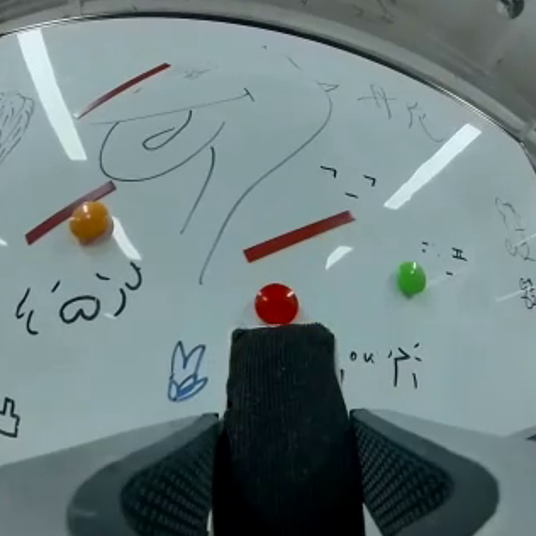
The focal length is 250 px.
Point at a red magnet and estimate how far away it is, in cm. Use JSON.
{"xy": [275, 304], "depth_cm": 16.9}
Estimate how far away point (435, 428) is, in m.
0.081
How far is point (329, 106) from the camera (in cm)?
26.7
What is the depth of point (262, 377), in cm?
10.8
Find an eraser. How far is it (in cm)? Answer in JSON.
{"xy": [284, 470], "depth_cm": 9.5}
